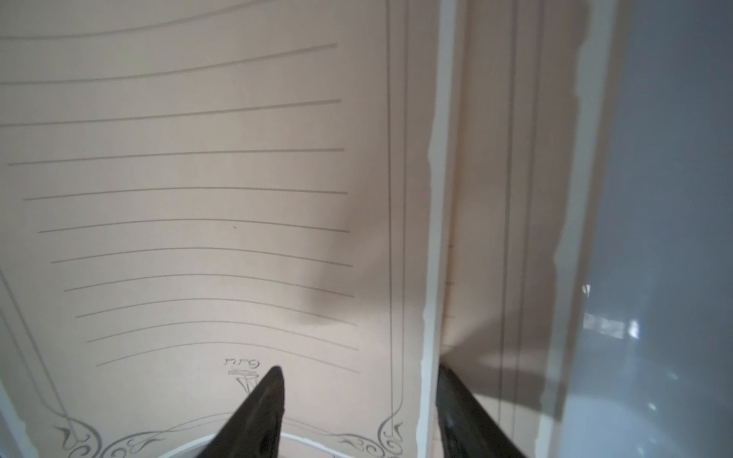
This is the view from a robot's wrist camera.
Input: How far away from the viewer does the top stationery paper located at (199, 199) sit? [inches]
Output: 3.9 in
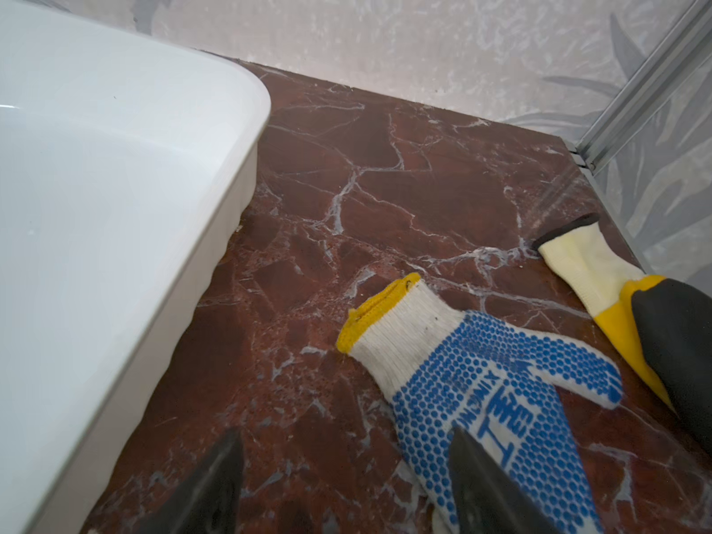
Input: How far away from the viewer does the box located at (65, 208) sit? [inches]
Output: 7.2 in
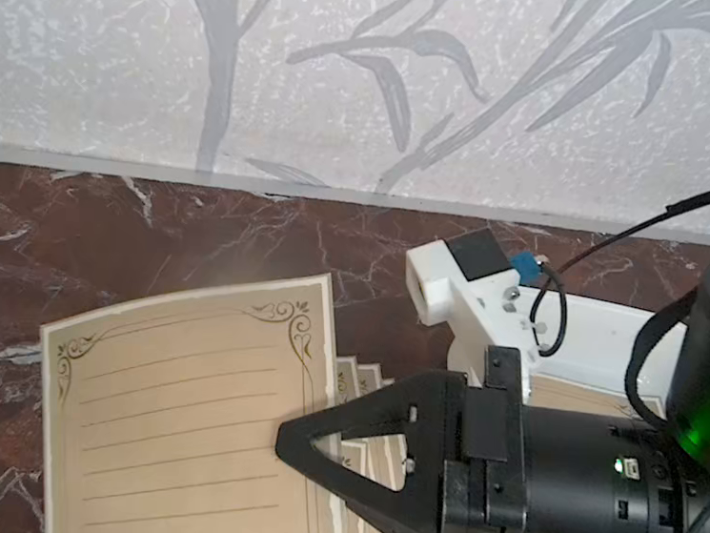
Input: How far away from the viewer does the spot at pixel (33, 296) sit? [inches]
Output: 19.3 in
